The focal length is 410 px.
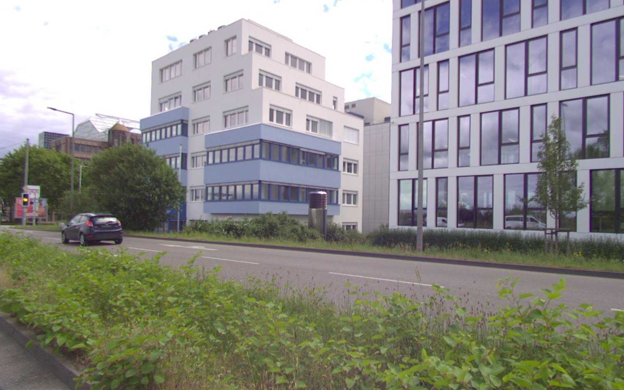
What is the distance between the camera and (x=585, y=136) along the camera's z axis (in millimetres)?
19459

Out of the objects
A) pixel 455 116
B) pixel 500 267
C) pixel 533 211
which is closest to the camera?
pixel 500 267

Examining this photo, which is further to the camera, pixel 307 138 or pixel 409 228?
pixel 307 138

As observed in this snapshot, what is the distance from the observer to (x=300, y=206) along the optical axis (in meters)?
40.6

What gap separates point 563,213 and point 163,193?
74.7ft

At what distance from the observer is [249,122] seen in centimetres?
3968

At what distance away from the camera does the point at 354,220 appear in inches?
1908

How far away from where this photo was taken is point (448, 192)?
78.7 ft

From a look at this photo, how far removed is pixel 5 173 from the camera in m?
76.5

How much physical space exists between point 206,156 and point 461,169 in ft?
96.5

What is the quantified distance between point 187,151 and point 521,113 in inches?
1417

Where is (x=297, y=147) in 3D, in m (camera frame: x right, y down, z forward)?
(-1.41, -4.58, 40.52)

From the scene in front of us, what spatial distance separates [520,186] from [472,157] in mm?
6157

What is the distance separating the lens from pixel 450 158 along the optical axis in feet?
78.8

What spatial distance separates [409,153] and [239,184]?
18.6 metres

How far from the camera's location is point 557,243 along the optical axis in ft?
53.7

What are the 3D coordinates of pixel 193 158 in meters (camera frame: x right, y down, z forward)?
(-13.21, -3.97, 46.40)

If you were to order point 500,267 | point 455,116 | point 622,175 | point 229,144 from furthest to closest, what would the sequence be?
1. point 229,144
2. point 455,116
3. point 622,175
4. point 500,267

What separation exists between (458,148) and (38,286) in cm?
2202

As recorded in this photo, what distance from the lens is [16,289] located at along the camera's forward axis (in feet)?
20.5

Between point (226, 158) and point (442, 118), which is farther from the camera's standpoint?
point (226, 158)

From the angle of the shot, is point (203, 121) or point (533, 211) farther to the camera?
point (203, 121)

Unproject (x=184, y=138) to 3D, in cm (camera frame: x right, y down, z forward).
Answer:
(-1424, -622, 4694)
